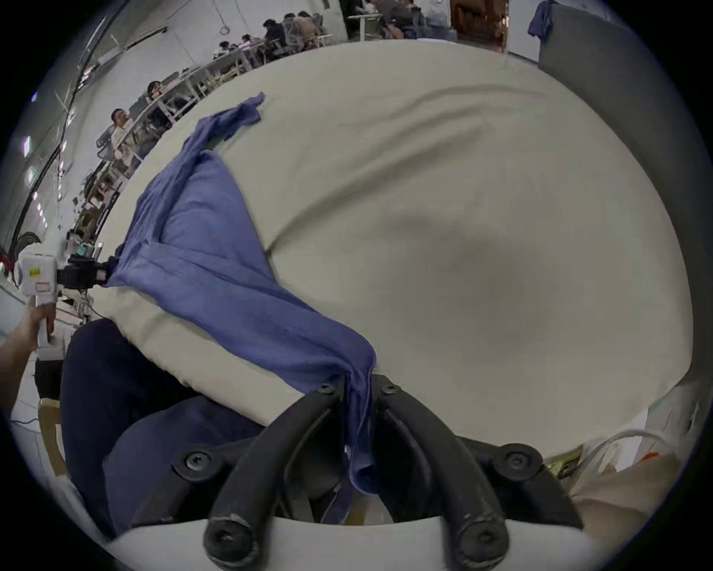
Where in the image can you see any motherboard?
No motherboard in view
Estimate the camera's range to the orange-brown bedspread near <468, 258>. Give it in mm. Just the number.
Can't see any orange-brown bedspread
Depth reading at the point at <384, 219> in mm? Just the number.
162
